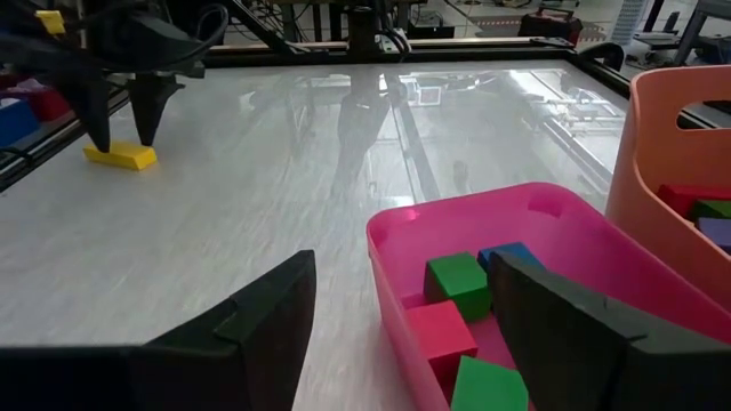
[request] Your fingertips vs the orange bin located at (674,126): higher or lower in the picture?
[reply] Lower
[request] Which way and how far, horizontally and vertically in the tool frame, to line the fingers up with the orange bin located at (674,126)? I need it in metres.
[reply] 0.189m to the right, then 0.020m up
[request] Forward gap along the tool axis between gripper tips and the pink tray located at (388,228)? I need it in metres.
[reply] 0.093m
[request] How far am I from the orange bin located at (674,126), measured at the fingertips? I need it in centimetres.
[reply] 24.3cm
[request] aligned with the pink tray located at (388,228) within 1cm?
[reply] No
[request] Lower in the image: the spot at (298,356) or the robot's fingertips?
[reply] The spot at (298,356)
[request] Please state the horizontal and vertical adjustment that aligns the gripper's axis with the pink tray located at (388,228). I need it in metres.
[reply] 0.002m to the right, then 0.027m down
